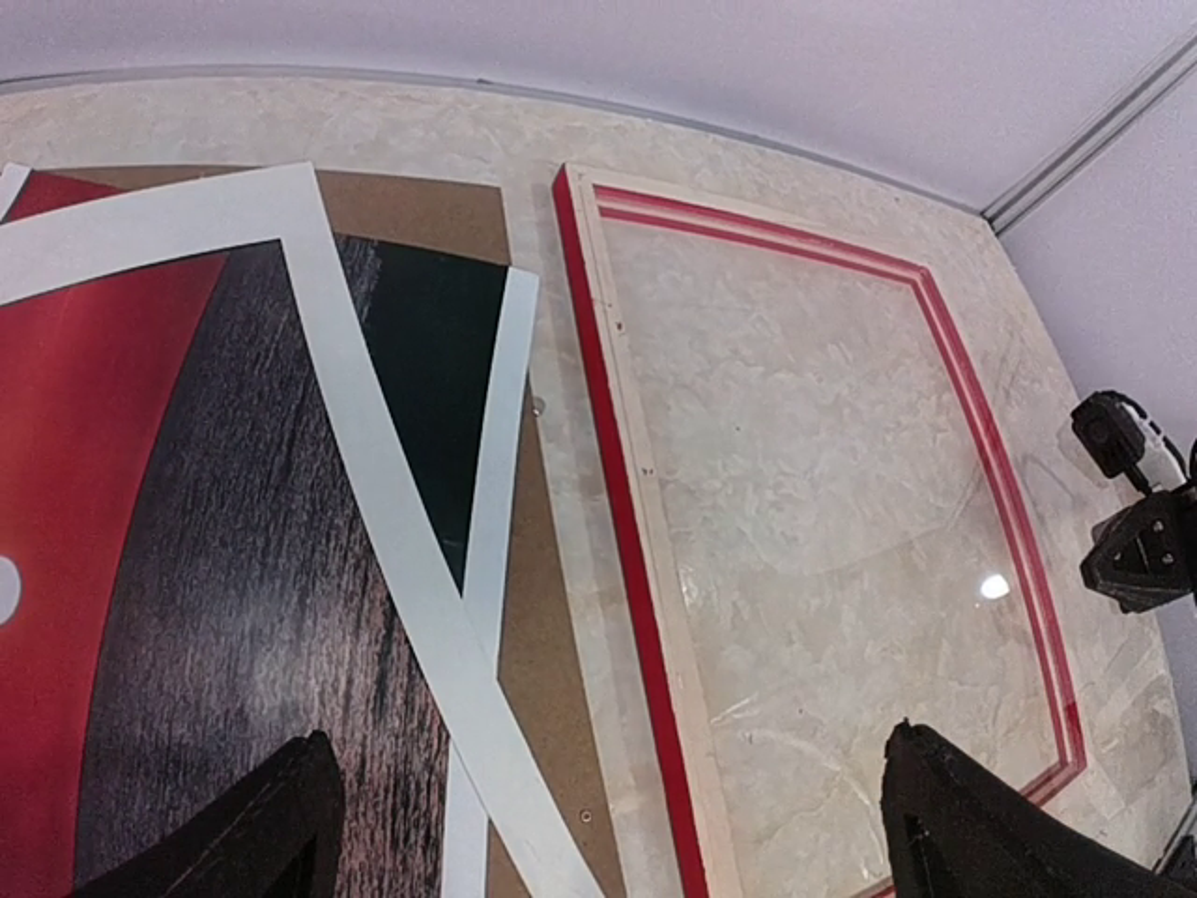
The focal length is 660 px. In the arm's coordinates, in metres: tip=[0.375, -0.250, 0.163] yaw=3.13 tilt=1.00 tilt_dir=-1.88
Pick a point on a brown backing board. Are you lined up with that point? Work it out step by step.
Brown backing board: pixel (446, 216)
Going straight down, the gripper lands at: (439, 770)
Gap right in the image: about -0.021 m
Gap up in the image: about 0.261 m
Image right, in the arm's axes = (cos(yaw), sin(yaw)) = (cos(3.13), sin(3.13)) = (-1.000, 0.012)
Image up, in the arm's axes = (-sin(yaw), cos(yaw)) = (-0.012, -1.000)
Move = gap right * image right + gap up * image up = -0.021 * (-1.000, 0.012) + 0.261 * (-0.012, -1.000) = (0.018, -0.261) m
Goal = tip + move = (0.375, -0.250) + (0.018, -0.261) = (0.393, -0.511) m
Distance to move = sqrt(0.018^2 + (-0.261)^2) = 0.262 m
Lined up (within 0.02 m)? 0.262 >= 0.02, so no
